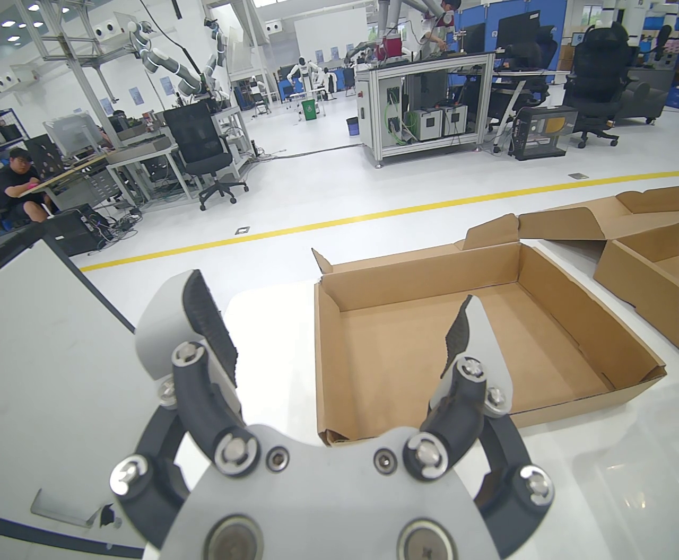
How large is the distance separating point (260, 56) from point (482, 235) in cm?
714.5

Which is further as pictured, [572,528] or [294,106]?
[294,106]

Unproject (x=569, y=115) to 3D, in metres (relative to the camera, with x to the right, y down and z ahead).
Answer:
(2.212, -1.550, 2.133)

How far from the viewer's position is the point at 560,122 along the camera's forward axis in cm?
218.7

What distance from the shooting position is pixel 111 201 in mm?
3484

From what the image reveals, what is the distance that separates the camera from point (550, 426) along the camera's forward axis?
0.24 meters

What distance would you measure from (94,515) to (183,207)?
3292 millimetres

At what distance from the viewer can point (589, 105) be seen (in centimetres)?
208.9

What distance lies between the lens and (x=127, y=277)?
6.707 feet

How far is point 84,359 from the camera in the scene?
425mm

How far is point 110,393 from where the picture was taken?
460 mm

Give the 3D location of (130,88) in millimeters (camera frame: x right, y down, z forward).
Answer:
(-2935, -2859, 3435)

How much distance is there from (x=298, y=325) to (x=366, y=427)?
197 millimetres

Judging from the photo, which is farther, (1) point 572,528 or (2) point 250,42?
(2) point 250,42

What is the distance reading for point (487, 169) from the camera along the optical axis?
239.1cm

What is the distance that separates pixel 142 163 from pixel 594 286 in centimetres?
456.6

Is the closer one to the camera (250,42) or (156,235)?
(156,235)

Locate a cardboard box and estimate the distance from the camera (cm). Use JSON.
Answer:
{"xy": [424, 274], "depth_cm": 39.4}
